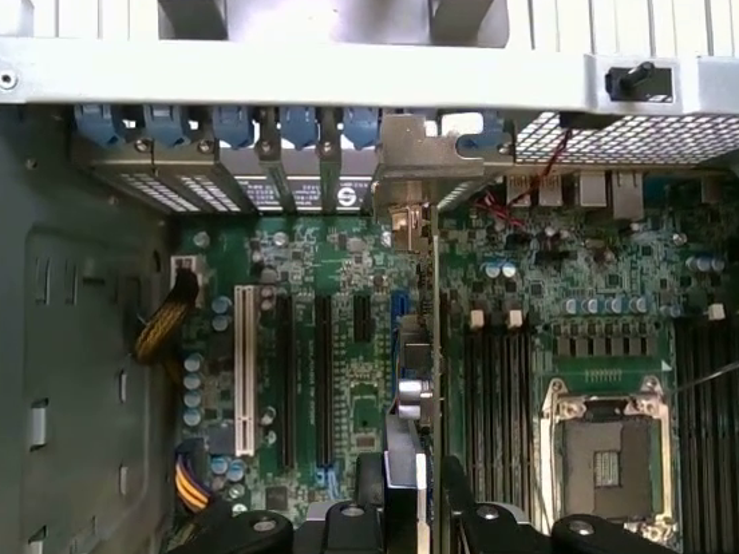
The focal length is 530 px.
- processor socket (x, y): (607, 447)
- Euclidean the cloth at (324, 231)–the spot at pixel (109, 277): Not in frame.
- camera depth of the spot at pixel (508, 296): 29 cm.
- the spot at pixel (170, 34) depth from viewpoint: 30 cm.
